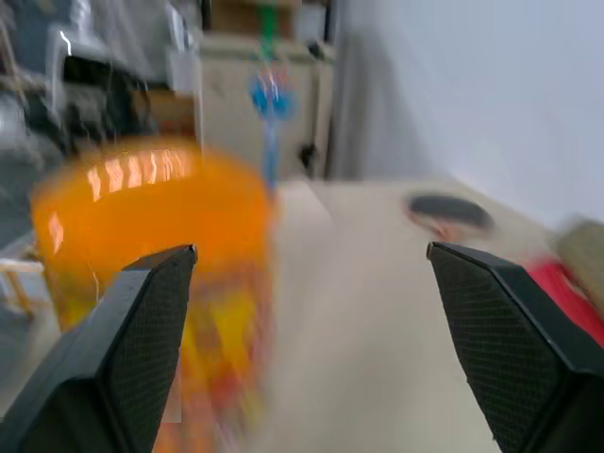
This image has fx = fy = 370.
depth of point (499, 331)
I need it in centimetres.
roughly 7.1 cm
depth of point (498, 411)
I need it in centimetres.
roughly 7.1 cm
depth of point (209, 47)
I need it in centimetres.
roughly 90.5 cm
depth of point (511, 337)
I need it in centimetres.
roughly 6.7 cm
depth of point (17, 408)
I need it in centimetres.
roughly 5.5 cm
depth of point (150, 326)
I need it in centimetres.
roughly 7.1 cm
